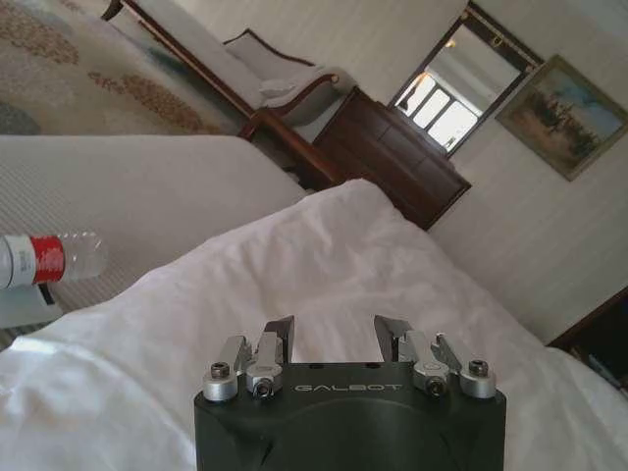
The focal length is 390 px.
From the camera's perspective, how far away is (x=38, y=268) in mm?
461

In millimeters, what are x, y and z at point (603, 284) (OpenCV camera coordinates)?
(2428, 366, 3234)

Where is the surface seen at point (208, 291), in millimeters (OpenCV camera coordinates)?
(-109, 52, 391)

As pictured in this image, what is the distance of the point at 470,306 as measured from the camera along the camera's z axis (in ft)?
3.790

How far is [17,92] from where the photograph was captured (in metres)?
1.581

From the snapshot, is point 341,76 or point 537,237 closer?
point 341,76

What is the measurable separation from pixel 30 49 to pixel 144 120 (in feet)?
1.942

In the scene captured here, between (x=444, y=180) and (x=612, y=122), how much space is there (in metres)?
1.383

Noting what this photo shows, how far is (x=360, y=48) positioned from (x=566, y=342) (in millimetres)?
3082

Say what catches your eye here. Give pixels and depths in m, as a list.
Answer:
- white duvet [324, 266]: 0.688 m

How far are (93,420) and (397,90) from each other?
11.235ft

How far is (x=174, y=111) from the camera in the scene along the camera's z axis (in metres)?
2.534

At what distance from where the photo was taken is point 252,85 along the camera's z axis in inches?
114.28

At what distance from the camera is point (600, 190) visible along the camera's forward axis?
3.086 metres

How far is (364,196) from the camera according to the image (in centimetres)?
130.4

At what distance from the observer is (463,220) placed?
340.4cm

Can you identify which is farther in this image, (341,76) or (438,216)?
(438,216)
